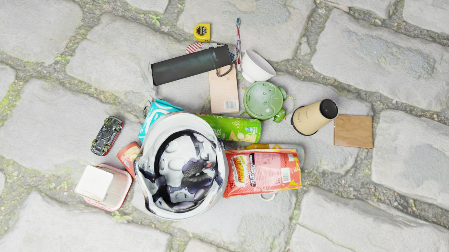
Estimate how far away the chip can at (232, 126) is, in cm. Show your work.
Edges: (197, 115), (260, 121)
Actual size across the line of sight ~ 18.0 cm
Size in pixels = sqrt((260 - 197)**2 + (121 - 115)**2) = 63 px
Focal length ~ 320 px
Distance = focal length * actual size / size in pixels = 320 * 18.0 / 63 = 91.4 cm
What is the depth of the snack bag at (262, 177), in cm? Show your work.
Edges: (228, 176), (301, 173)
Actual size across the line of sight ~ 19.1 cm
Size in pixels = sqrt((301 - 228)**2 + (176 - 173)**2) = 73 px
Distance = focal length * actual size / size in pixels = 320 * 19.1 / 73 = 83.7 cm
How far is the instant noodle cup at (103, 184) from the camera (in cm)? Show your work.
Edges: (81, 175), (127, 195)
Actual size across the line of sight ~ 13.1 cm
Size in pixels = sqrt((127 - 81)**2 + (195 - 175)**2) = 50 px
Distance = focal length * actual size / size in pixels = 320 * 13.1 / 50 = 83.8 cm
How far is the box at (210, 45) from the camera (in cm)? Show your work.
Edges: (187, 45), (238, 55)
Actual size across the line of sight ~ 16.2 cm
Size in pixels = sqrt((238 - 187)**2 + (55 - 45)**2) = 52 px
Distance = focal length * actual size / size in pixels = 320 * 16.2 / 52 = 99.7 cm
